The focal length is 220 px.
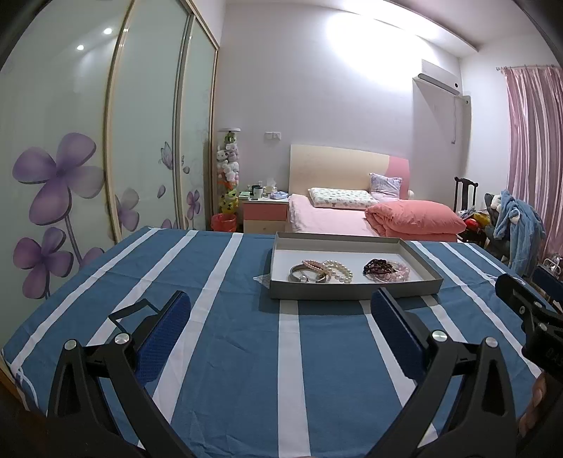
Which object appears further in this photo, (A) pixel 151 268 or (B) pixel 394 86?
(B) pixel 394 86

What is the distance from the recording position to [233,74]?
6.485ft

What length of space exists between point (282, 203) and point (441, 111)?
2.641m

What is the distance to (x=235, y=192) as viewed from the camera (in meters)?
2.253

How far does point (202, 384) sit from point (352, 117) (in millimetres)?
2625

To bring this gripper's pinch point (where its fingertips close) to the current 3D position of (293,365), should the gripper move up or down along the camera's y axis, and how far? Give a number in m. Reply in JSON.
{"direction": "down", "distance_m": 0.122}

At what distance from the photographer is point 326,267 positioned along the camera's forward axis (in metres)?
0.386

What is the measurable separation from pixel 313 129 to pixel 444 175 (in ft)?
6.552

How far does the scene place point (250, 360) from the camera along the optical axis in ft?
0.713

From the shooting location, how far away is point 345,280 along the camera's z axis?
0.372 m

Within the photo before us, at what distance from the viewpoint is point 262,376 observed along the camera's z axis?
19.6cm

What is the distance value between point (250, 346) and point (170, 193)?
1.505 m

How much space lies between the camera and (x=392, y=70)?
6.357 ft

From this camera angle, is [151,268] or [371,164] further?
[371,164]

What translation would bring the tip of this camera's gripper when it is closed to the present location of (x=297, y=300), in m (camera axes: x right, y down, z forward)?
(0.026, 0.078, 0.199)

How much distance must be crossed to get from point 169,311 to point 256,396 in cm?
16.3

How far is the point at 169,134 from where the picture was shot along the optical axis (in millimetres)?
1309

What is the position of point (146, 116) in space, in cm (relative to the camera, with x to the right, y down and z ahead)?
(-79.8, -66.5, 98.3)

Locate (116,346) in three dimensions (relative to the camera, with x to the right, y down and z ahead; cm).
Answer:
(-5.9, 4.2, 5.3)

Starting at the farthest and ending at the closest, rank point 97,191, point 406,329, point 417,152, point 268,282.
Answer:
point 417,152 > point 97,191 > point 268,282 > point 406,329

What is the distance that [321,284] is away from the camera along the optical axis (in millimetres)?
317

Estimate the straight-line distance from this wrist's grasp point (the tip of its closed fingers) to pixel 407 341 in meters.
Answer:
0.082

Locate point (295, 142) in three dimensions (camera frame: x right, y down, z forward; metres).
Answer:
(0.157, -0.956, 2.268)

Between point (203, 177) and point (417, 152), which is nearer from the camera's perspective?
point (203, 177)

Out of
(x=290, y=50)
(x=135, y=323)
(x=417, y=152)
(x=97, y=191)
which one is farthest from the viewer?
(x=417, y=152)

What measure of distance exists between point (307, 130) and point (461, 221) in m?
1.797

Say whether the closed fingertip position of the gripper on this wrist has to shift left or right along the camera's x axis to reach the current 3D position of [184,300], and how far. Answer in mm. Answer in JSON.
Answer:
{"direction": "left", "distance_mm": 48}
